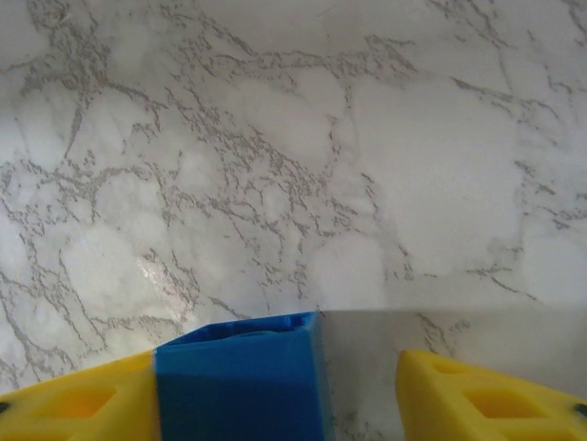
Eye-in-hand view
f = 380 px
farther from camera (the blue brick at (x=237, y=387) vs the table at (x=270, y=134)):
The table.
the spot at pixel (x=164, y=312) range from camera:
11 centimeters.
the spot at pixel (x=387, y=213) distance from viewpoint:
10 centimeters.
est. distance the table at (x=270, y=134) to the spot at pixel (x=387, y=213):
4 centimeters.
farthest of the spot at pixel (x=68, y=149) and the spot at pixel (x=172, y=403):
The spot at pixel (x=68, y=149).
